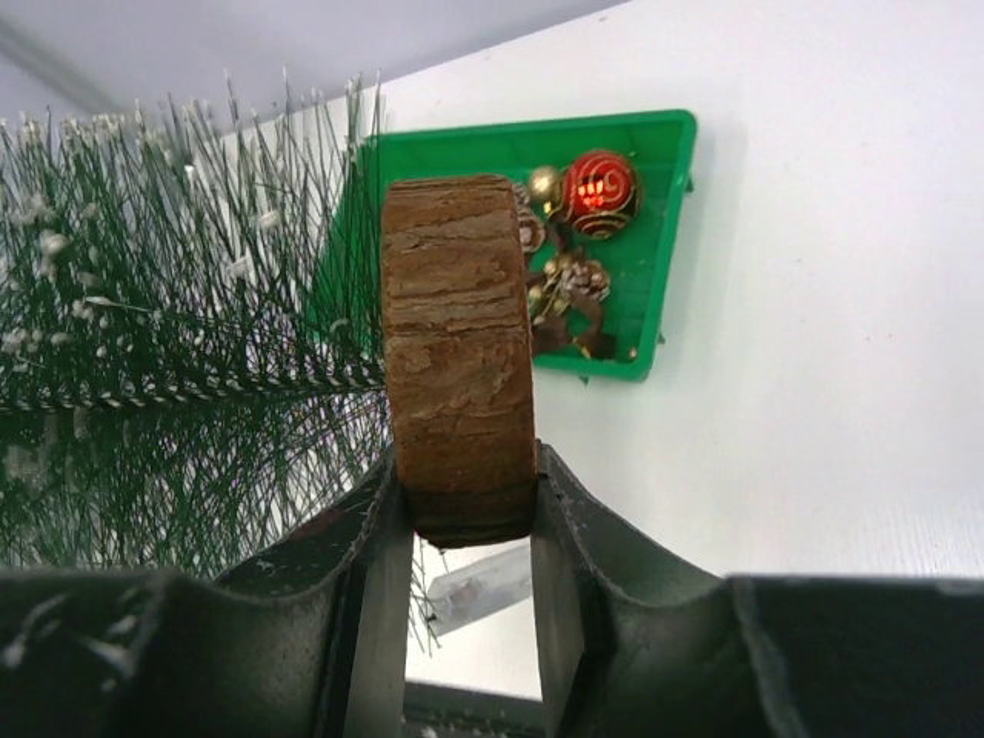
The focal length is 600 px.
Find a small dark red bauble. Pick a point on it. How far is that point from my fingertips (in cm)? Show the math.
Where the fingertips would meet: pixel (476, 456), depth ≈ 14.9 cm
Small dark red bauble: pixel (600, 200), depth ≈ 52.1 cm
Forward = object depth − fingertip depth = 52.1 − 14.9 = 37.2 cm
Right of the fingertips ≈ 9.8 cm
Down from the fingertips ≈ -17.0 cm
Total distance = √(forward² + right² + down²) = √(37.2² + 9.8² + (-17.0)²) = 42.1 cm
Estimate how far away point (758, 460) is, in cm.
46.1
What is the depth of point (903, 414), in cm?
43.0
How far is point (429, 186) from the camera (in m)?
0.12
